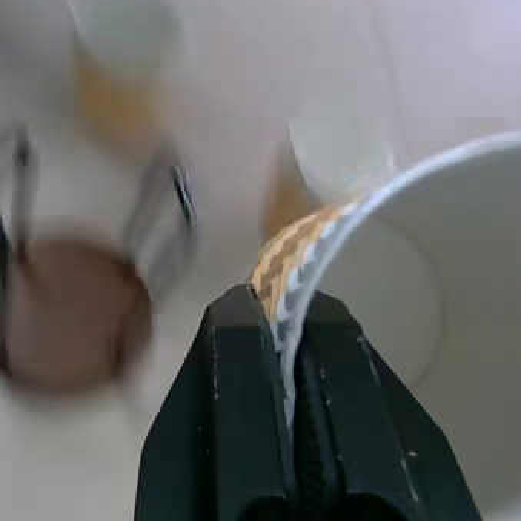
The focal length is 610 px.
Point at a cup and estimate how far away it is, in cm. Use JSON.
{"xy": [125, 23], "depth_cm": 37.4}
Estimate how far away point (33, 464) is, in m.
0.311
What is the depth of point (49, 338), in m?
0.341
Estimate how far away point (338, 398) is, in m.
0.066
